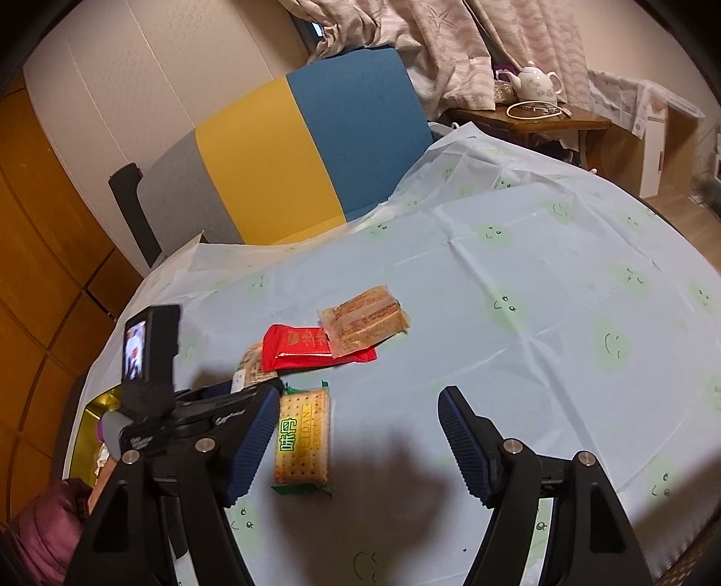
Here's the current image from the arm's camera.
How far off is the cracker pack at pixel (304, 440) from the red packet at pixel (311, 347)?
=> approximately 9.6 centimetres
how far pixel (588, 229) from the table at pixel (518, 280)
=> approximately 16.4 centimetres
Determine whether the cracker pack at pixel (304, 440) or the red packet at pixel (311, 347) is closer to the camera.
=> the cracker pack
Taking depth into account, what's the distance between pixel (405, 334) and pixel (145, 200)?
=> approximately 118.4 centimetres
